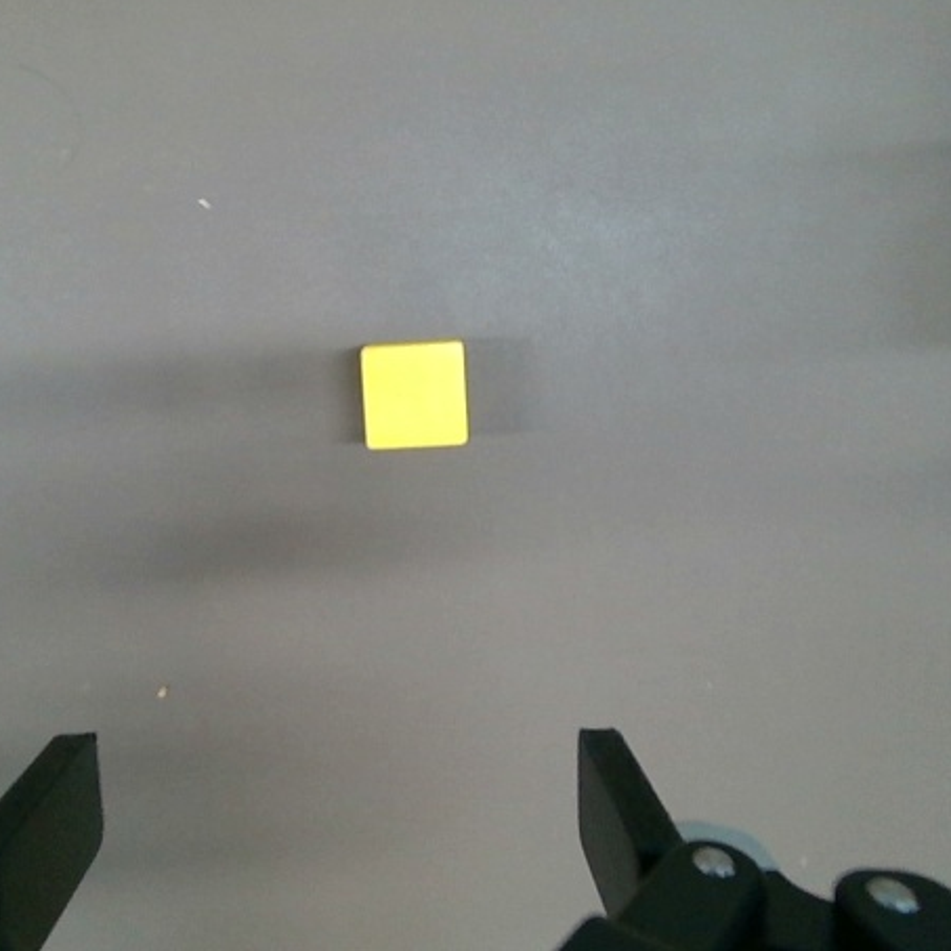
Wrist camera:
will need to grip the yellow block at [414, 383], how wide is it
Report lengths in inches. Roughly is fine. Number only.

2

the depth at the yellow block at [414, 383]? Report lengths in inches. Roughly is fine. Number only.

15

